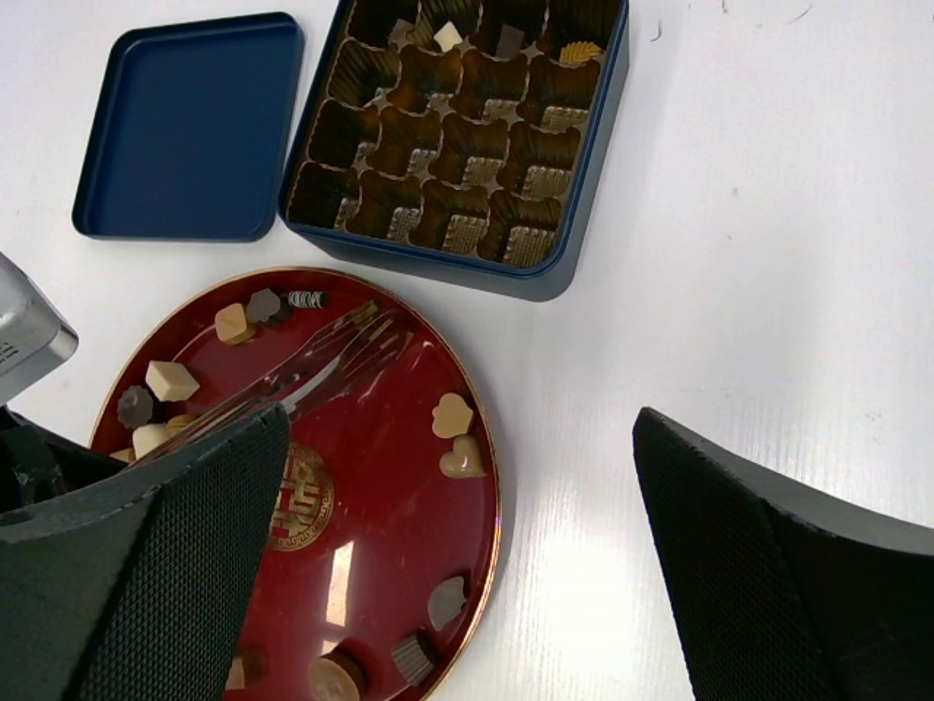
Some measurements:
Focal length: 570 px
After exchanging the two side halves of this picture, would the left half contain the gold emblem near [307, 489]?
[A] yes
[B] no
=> B
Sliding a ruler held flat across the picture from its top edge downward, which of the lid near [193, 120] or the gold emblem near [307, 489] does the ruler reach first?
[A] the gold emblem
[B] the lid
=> B
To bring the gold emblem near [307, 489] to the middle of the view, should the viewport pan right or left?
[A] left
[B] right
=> A
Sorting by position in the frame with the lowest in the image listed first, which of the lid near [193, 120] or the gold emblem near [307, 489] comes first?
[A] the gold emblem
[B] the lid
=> A
